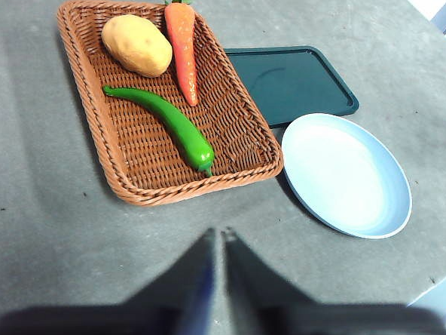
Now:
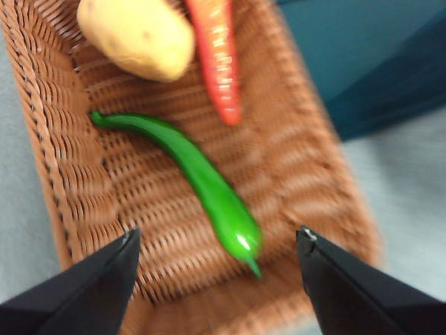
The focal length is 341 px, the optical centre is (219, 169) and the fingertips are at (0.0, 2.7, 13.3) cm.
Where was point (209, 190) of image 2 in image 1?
[182, 128]
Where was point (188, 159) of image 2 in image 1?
[169, 111]
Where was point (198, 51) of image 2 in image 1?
[174, 62]
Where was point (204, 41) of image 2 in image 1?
[179, 53]
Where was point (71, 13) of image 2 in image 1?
[93, 34]
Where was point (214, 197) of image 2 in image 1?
[185, 132]
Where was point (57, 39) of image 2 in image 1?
[83, 46]
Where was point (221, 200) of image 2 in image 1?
[189, 133]
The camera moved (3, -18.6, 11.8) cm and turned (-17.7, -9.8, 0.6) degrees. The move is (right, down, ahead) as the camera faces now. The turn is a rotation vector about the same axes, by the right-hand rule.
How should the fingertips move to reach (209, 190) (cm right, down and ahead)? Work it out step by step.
Match in image 1: (182, 128)
Lens distortion: small
Without the rotation = (182, 128) rotated by (17.7, 9.8, -0.6) degrees = (239, 14)
Parallax in y = 14 − 190 = -176 px
Pixels from centre = 14 − 169 = -155 px
Depth = (focal length × move down − pixels from centre × move ahead) / parallax = (341 × (-18.6) − (-155) × 11.8) / (-176) = (-6342.6 − (-1829)) / (-176) = -4513.6 / (-176) = 25.6 cm
Right of the camera = (x − centre x) × depth / focal length = (209 − 219) × 25.6 / 341 = -0.8 cm
Down from the camera = (y − centre y) × depth / focal length = (190 − 169) × 25.6 / 341 = 1.6 cm
Offset = (right, down, depth) − fingertips = (-0.8, 1.6, 25.6) − (0.0, 2.7, 13.3) = (-0.8, -1.1, 12.3) cm
Would the fingertips close on that exact spot? no
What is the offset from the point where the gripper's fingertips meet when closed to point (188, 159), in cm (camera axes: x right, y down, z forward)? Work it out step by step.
Match in image 1: (169, 111)
Lens distortion: small
Without the rotation = (169, 111) rotated by (17.7, 9.8, -0.6) degrees = (225, -6)
Parallax in y = -6 − 159 = -165 px
Pixels from centre = -6 − 169 = -175 px
Depth = (focal length × move down − pixels from centre × move ahead) / parallax = (341 × (-18.6) − (-175) × 11.8) / (-165) = (-6342.6 − (-2065)) / (-165) = -4277.6 / (-165) = 25.9 cm
Right of the camera = (x − centre x) × depth / focal length = (188 − 219) × 25.9 / 341 = -2.4 cm
Down from the camera = (y − centre y) × depth / focal length = (159 − 169) × 25.9 / 341 = -0.8 cm
Offset = (right, down, depth) − fingertips = (-2.4, -0.8, 25.9) − (0.0, 2.7, 13.3) = (-2.4, -3.5, 12.6) cm
Would the fingertips close on that exact spot? no
